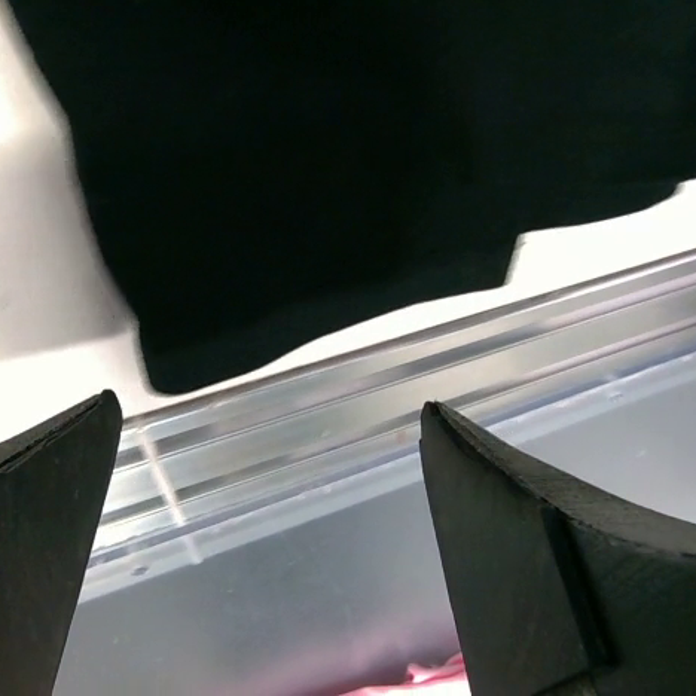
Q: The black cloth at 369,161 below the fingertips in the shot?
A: No.
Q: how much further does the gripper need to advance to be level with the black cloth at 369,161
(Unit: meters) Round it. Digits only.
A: 0.05
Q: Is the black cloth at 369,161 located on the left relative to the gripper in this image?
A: No.
